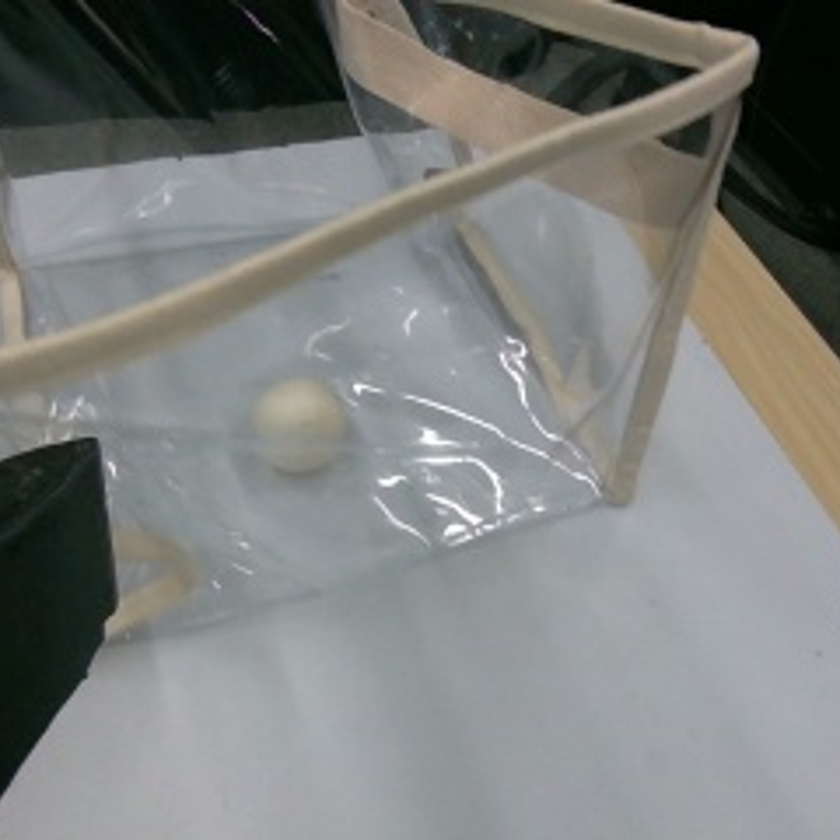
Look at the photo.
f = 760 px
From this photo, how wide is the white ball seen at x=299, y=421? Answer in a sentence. The breadth of the white ball seen at x=299, y=421 is about 1.6 inches.
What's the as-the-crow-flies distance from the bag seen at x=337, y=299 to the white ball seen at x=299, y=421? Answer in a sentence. Between the bag seen at x=337, y=299 and the white ball seen at x=299, y=421, the distance is 3.2 inches.
